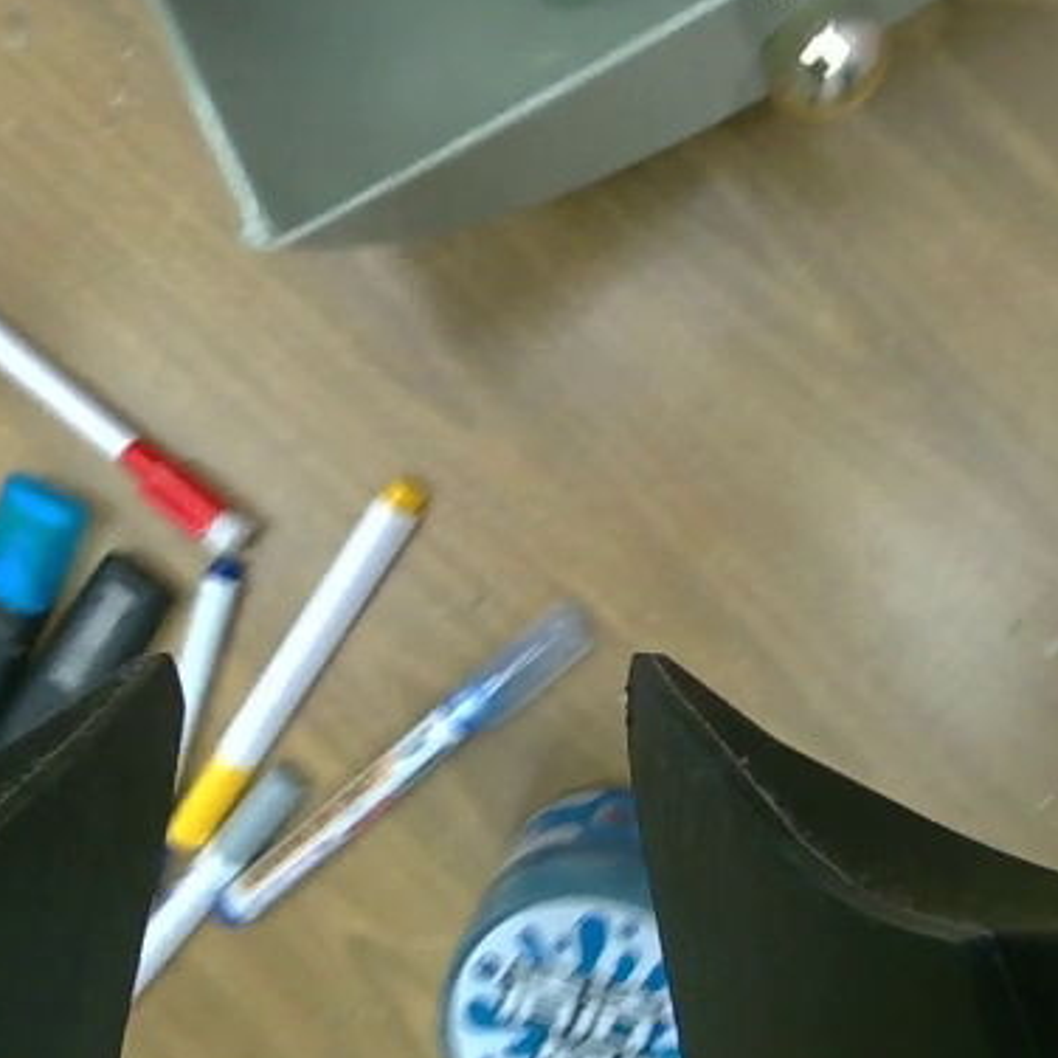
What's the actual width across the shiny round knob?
2 cm.
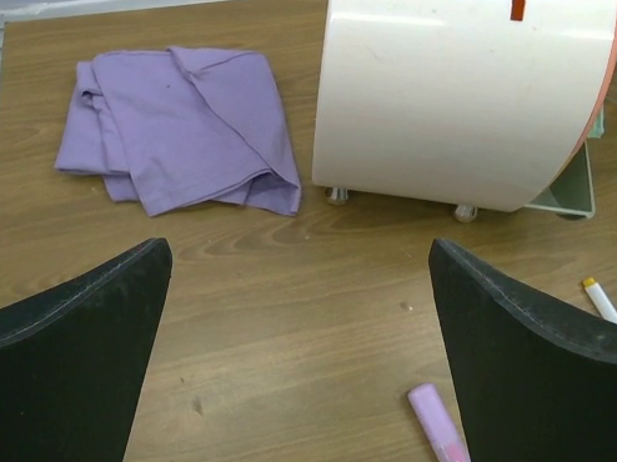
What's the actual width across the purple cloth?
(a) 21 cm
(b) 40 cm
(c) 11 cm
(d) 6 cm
a
